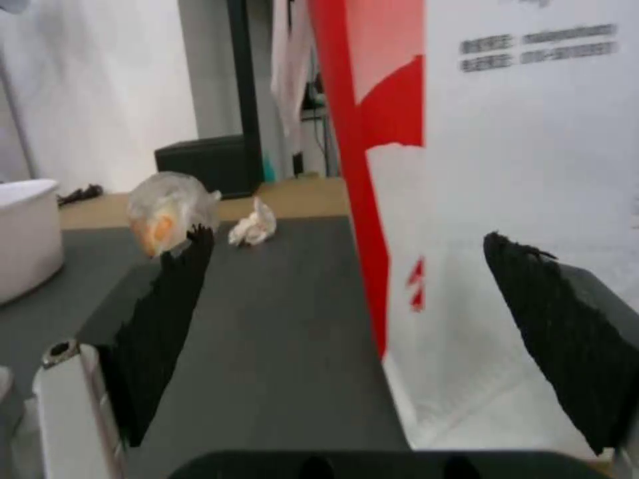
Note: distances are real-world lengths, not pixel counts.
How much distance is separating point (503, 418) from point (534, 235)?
73 millimetres

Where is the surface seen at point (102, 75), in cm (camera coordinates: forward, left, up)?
(82.6, 56.1, 31.7)

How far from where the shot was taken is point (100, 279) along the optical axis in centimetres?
42.6

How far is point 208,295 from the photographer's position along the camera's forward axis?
1.250 feet

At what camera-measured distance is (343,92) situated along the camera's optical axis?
19.8 centimetres

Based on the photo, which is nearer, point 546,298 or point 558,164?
point 546,298

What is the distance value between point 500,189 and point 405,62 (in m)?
0.064

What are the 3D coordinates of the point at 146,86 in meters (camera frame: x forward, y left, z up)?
(0.814, 0.441, 0.291)

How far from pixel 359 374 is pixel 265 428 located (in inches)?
3.07

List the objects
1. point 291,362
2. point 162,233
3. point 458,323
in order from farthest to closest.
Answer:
point 162,233 > point 291,362 > point 458,323

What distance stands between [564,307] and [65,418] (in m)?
0.116

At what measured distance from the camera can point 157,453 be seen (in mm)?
218

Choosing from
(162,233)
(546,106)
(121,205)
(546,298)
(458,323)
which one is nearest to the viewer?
(546,298)

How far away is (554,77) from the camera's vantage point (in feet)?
0.452

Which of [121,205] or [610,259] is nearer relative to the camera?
[610,259]

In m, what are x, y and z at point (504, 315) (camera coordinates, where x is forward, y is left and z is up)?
(0.158, -0.089, -0.028)

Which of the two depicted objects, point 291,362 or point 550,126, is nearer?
point 550,126

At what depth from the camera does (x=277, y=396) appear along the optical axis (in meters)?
0.250

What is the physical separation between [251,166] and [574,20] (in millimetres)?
653

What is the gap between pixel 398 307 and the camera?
0.591 ft

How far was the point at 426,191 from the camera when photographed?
160 millimetres

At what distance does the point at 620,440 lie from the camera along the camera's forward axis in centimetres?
7.3

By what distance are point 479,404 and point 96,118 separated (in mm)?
1022
